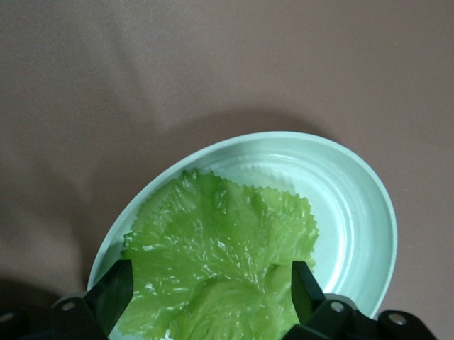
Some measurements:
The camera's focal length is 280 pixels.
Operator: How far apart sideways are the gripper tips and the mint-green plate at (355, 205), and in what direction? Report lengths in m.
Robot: Right by 0.095 meters
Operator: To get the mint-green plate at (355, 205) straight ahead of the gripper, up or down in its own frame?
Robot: Up
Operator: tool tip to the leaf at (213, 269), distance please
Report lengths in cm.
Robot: About 1.0 centimeters
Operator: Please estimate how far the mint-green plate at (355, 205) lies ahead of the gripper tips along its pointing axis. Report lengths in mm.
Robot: About 24 millimeters
